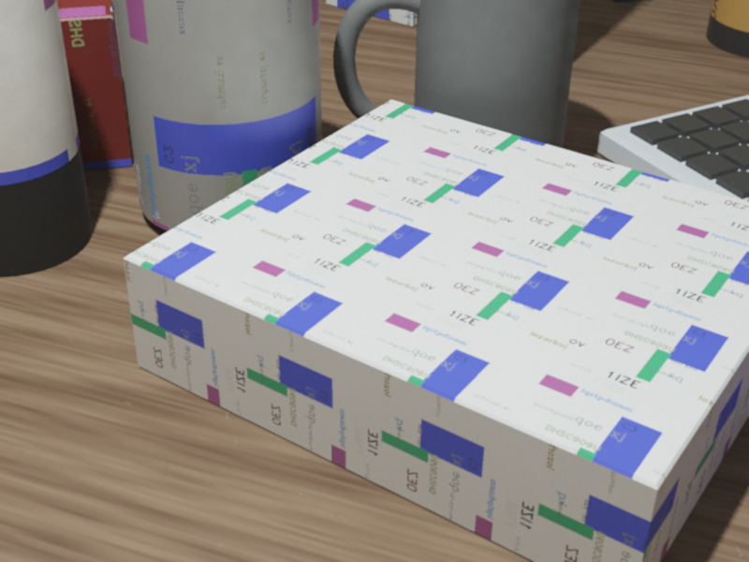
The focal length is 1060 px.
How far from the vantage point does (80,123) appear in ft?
1.561

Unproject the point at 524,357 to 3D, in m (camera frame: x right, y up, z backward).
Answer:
(0.043, -0.022, -0.300)

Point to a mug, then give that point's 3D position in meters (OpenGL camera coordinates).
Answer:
(478,61), at (0.043, 0.090, -0.436)

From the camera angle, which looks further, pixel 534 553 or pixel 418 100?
pixel 418 100

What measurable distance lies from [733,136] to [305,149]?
0.674 feet

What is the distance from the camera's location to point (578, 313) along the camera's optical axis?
0.318 meters

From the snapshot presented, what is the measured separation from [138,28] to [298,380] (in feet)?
0.508

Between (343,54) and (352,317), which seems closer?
(352,317)

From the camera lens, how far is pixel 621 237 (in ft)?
1.168

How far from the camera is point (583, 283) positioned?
332mm

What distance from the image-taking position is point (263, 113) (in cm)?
40.3

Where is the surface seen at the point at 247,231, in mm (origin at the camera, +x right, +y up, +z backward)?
(-43, 17, -356)

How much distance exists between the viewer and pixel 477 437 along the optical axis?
0.285 metres

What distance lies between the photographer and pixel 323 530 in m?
0.305

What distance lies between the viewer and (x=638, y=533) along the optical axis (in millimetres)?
268

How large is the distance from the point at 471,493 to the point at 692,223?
5.22 inches

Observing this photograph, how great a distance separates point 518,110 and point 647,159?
0.235ft

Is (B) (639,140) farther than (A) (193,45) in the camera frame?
Yes
